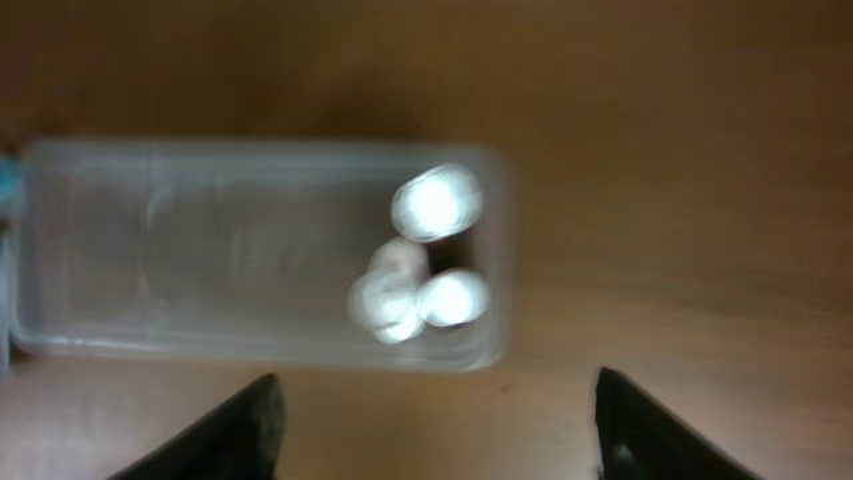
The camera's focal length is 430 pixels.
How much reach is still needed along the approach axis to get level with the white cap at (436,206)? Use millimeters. Roughly 125 millimeters ahead of the tips.
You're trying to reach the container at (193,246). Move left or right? Should be left.
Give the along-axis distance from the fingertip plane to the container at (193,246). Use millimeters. Roughly 257 millimeters ahead of the tips.
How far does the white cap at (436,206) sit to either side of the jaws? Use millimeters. Estimate: 6 millimeters to the right.
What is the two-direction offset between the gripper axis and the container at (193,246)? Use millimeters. It's 196 millimeters to the left and 87 millimeters down.
